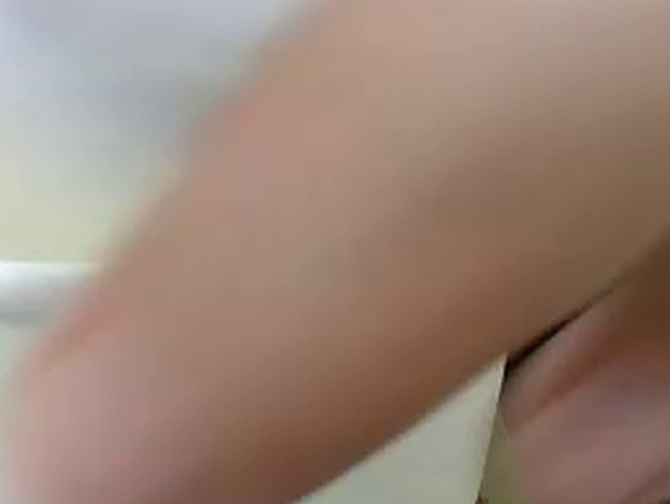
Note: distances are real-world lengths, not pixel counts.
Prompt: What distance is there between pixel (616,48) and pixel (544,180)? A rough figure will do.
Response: 1 cm

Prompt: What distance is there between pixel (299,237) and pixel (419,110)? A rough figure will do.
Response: 1 cm

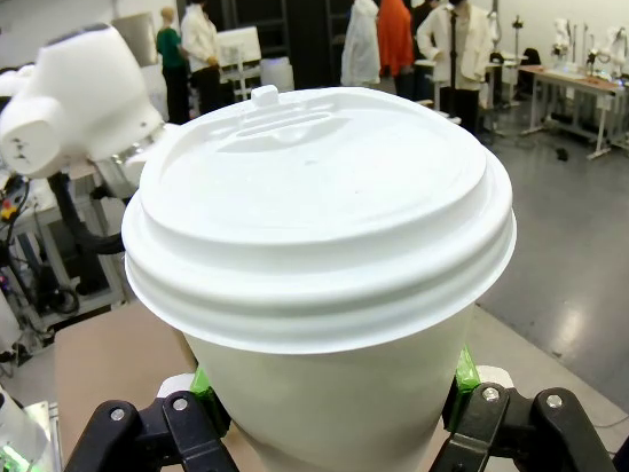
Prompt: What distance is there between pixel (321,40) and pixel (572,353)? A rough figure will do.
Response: 626 cm

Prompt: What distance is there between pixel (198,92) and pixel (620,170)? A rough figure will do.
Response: 446 cm

